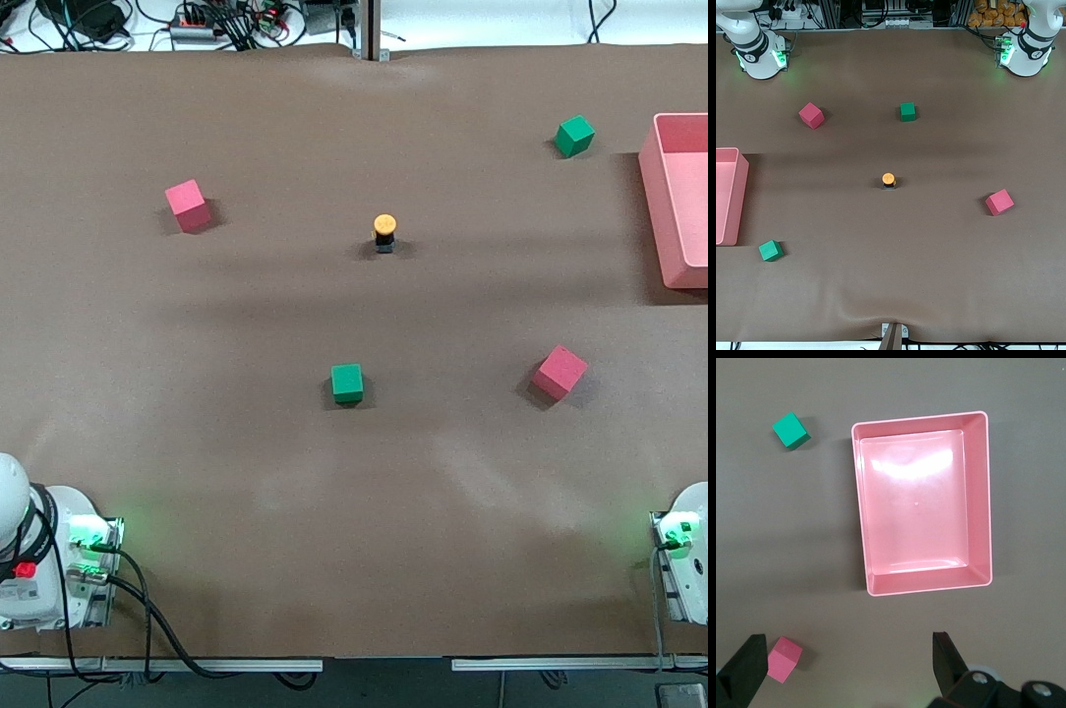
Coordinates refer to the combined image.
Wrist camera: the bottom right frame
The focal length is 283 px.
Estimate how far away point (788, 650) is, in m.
0.633
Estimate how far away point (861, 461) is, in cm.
59.4
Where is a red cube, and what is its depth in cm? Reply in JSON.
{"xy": [783, 659], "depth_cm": 60.9}
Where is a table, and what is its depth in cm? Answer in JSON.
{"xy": [849, 650], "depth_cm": 66.7}
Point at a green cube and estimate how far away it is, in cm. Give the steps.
Pixel: (790, 430)
Endpoints: (782, 419), (800, 445)
Size in pixels = √((800 − 782)² + (445 − 419)²) = 32 px
True size ≈ 5.8 cm
Depth = focal length × true size ÷ size in pixels = 283 × 5.8 ÷ 32 = 51.3 cm
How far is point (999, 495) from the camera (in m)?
0.606
